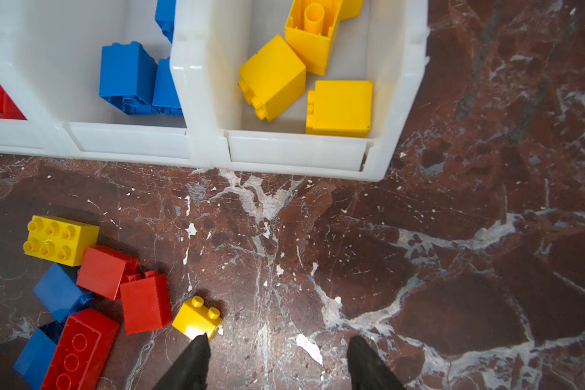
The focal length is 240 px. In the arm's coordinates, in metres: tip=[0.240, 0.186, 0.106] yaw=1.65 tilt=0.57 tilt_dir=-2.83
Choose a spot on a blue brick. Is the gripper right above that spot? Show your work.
Blue brick: pixel (166, 98)
Where the gripper would land: (291, 288)
Gap right in the image ≈ -0.099 m
Gap up in the image ≈ 0.145 m
Image right, in the arm's axes = (cos(yaw), sin(yaw)) = (cos(1.65), sin(1.65)) = (-0.079, 0.997)
Image up, in the arm's axes = (-sin(yaw), cos(yaw)) = (-0.997, -0.079)
Move = gap right × image right + gap up × image up = -0.099 × (-0.079, 0.997) + 0.145 × (-0.997, -0.079) = (-0.137, -0.110) m
New position = tip + move = (0.240, 0.186) + (-0.137, -0.110) = (0.103, 0.076) m
Distance to move = √((-0.137)² + (-0.110)²) = 0.176 m
Lined up (within 0.02 m)? 0.176 ≥ 0.02, so no
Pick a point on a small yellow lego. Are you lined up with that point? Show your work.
Small yellow lego: pixel (61, 238)
Where the gripper would land: (291, 288)
Gap right in the image ≈ -0.187 m
Gap up in the image ≈ 0.039 m
Image right, in the arm's axes = (cos(yaw), sin(yaw)) = (cos(1.65), sin(1.65)) = (-0.079, 0.997)
Image up, in the arm's axes = (-sin(yaw), cos(yaw)) = (-0.997, -0.079)
Move = gap right × image right + gap up × image up = -0.187 × (-0.079, 0.997) + 0.039 × (-0.997, -0.079) = (-0.024, -0.190) m
New position = tip + move = (0.240, 0.186) + (-0.024, -0.190) = (0.216, -0.004) m
Distance to move = √((-0.024)² + (-0.190)²) = 0.192 m
Lined up (within 0.02 m)? 0.192 ≥ 0.02, so no
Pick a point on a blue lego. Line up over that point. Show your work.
Blue lego: pixel (128, 70)
Where the gripper would land: (291, 288)
Gap right in the image ≈ -0.120 m
Gap up in the image ≈ 0.159 m
Image right, in the arm's axes = (cos(yaw), sin(yaw)) = (cos(1.65), sin(1.65)) = (-0.079, 0.997)
Image up, in the arm's axes = (-sin(yaw), cos(yaw)) = (-0.997, -0.079)
Move = gap right × image right + gap up × image up = -0.120 × (-0.079, 0.997) + 0.159 × (-0.997, -0.079) = (-0.149, -0.132) m
New position = tip + move = (0.240, 0.186) + (-0.149, -0.132) = (0.091, 0.054) m
Distance to move = √((-0.149)² + (-0.132)²) = 0.199 m
Lined up already (within 0.02 m)? 0.199 ≥ 0.02, so no
